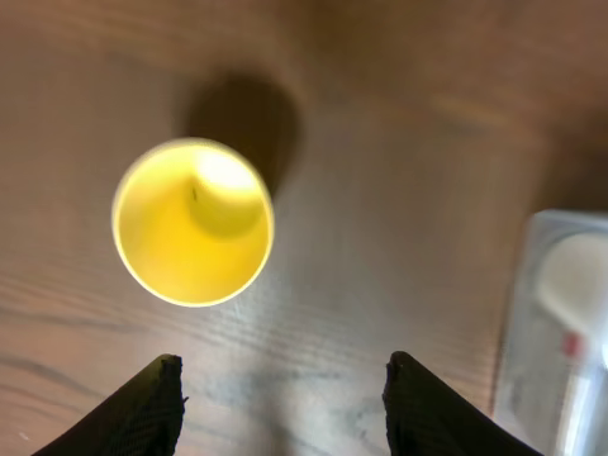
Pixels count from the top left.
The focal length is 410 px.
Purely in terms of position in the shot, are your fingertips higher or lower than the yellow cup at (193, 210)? lower
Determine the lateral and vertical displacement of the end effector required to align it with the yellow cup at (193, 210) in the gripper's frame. left: 5.6 cm and down: 3.5 cm
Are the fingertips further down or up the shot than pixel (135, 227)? down
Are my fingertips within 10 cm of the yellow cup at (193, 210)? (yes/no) no
